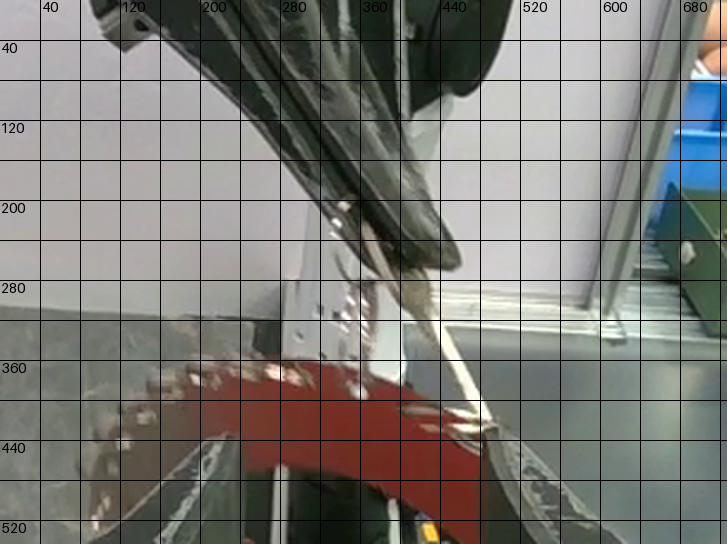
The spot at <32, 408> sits 0.79 metres from the camera.
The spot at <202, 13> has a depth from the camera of 0.19 metres.
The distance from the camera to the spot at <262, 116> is 0.20 metres.
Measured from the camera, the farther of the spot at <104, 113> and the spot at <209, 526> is the spot at <104, 113>.
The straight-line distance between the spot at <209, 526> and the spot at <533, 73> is 0.78 metres.
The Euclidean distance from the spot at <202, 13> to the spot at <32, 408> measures 0.66 metres.
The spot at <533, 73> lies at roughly 0.85 metres from the camera.
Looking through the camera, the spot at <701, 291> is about 0.97 metres away.
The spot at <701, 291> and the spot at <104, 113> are 0.56 metres apart.
